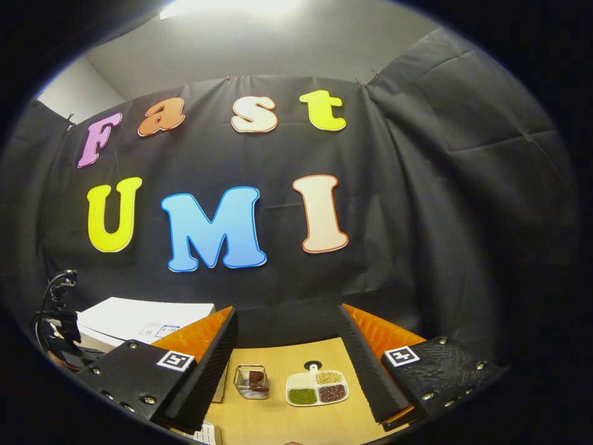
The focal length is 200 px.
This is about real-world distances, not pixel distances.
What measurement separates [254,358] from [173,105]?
1.200 m

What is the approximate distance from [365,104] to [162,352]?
1103 mm

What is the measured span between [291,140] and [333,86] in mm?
488

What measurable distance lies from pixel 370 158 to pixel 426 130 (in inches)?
11.47

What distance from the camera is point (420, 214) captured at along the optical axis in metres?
0.618

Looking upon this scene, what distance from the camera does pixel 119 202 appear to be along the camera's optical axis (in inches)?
20.41

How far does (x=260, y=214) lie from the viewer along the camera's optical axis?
68.2 centimetres

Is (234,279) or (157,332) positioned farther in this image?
(234,279)

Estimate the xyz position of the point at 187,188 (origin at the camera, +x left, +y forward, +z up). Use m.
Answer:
(0.386, 0.618, 0.139)

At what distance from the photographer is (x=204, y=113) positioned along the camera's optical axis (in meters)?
0.639

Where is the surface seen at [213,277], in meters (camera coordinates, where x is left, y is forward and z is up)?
(0.292, 0.629, -0.222)

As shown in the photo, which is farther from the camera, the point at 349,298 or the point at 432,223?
the point at 349,298

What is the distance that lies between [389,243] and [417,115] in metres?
0.609

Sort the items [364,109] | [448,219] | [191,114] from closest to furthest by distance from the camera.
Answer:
[448,219] < [191,114] < [364,109]

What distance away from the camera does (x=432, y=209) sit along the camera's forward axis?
0.579 meters

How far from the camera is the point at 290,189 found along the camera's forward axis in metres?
0.710

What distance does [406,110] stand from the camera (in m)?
0.606

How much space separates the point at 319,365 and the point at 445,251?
59.3 centimetres

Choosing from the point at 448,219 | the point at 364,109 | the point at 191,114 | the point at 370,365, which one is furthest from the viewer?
the point at 364,109

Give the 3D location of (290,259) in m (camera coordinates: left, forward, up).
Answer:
(0.022, 0.690, -0.148)

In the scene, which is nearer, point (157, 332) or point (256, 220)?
point (157, 332)

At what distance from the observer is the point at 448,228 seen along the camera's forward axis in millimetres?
535

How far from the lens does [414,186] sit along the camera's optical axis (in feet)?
2.086
